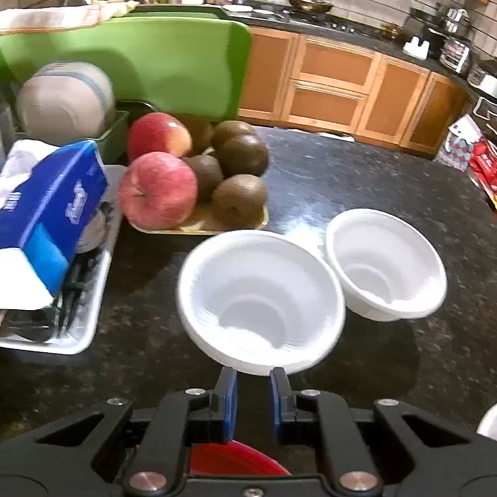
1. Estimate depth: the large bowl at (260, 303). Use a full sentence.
In camera coordinates, the large bowl at (260, 303) has a depth of 0.345 m.
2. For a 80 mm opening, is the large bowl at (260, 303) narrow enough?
No
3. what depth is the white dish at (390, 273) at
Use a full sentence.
The white dish at (390, 273) is at a depth of 0.390 m.
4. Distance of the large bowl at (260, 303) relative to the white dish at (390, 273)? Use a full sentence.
The 3D distance between the white dish at (390, 273) and the large bowl at (260, 303) comes to 0.161 m.
